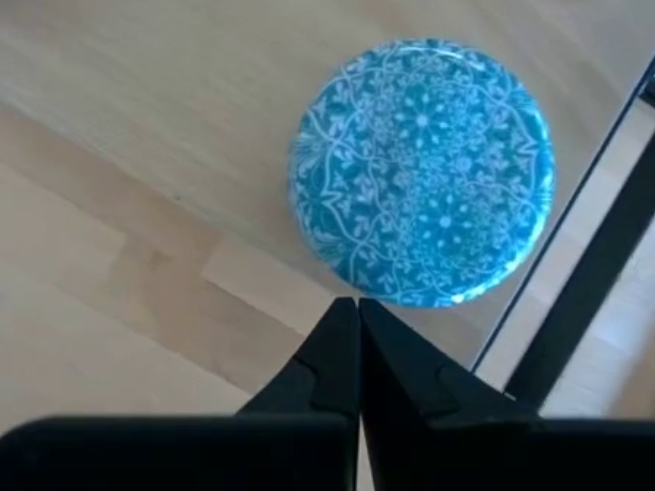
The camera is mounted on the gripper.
1. Which sits closer to the camera, the spot at pixel column 429, row 332 or the spot at pixel column 493, row 240, in this frame? Tell me briefly.
The spot at pixel column 493, row 240 is nearer the lens.
2. Which is farther from the spot the photo was taken from, the spot at pixel column 32, row 325 or the spot at pixel column 303, row 24? Tell me briefly.
That would be the spot at pixel column 32, row 325.
3. Taking depth into account, what's the distance between the spot at pixel column 429, row 332 and the spot at pixel column 262, row 114? No need to be exact. Tell me briefly.
About 8 cm.
4. From where this photo was taken, how far away is the spot at pixel column 521, row 186? No need to be exact. Tell me briefly.
11 cm.
5. Which is the far one, the spot at pixel column 424, row 360 or the spot at pixel column 262, row 114? Tell me briefly.
The spot at pixel column 262, row 114 is the farther one.
6. What's the distance between the spot at pixel column 424, row 360 and the spot at pixel column 32, row 325? No need to be exact. Tell me briefly.
approx 27 cm
